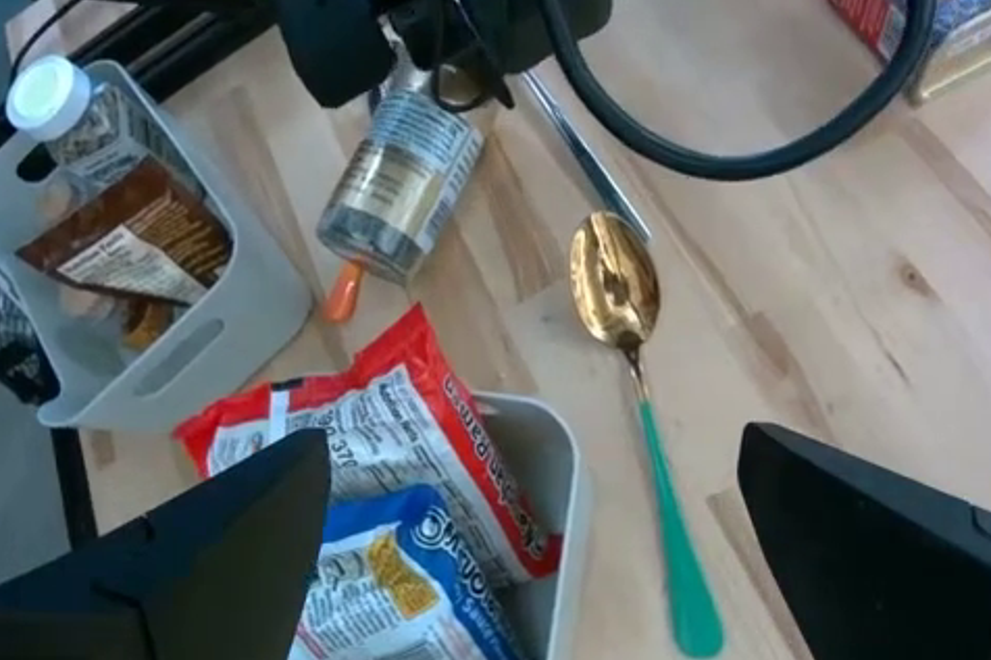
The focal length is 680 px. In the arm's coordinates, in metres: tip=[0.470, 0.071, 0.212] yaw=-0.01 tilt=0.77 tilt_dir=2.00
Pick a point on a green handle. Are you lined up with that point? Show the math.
Green handle: at (675, 527)
Spot straight below the gripper: (693, 533)
Gap right in the picture: about -0.007 m
Gap up in the picture: about 0.002 m
Picture right, in the arm's axes = (cos(yaw), sin(yaw)) = (cos(-0.01), sin(-0.01)) = (1.000, -0.010)
Picture up, in the arm's axes = (-sin(yaw), cos(yaw)) = (0.010, 1.000)
Move = gap right * picture right + gap up * picture up = -0.007 * (1.000, -0.010) + 0.002 * (0.010, 1.000) = (-0.007, 0.002) m
Target = tip + move = (0.470, 0.071) + (-0.007, 0.002) = (0.463, 0.073) m
Length of the move = sqrt((-0.007)^2 + 0.002^2) = 0.007 m
Lined up (within 0.02 m)? 0.007 < 0.02, so yes
